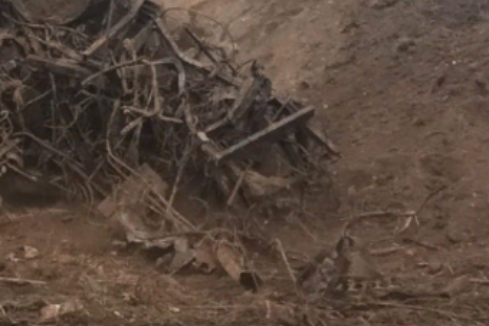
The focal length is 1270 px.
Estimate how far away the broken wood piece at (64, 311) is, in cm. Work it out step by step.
Edges: (39, 316), (83, 306)
Physical span: about 20.7 cm
Apparent span = sqrt((83 - 39)^2 + (316 - 306)^2) = 45 px
Distance = focal length * physical span / apparent span = 1270 * 20.7 / 45 = 584.2 cm
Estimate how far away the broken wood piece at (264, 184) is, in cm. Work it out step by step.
Edges: (242, 176), (290, 187)
Physical span: about 28.1 cm
Apparent span = sqrt((290 - 242)^2 + (187 - 176)^2) = 49 px
Distance = focal length * physical span / apparent span = 1270 * 28.1 / 49 = 728.3 cm
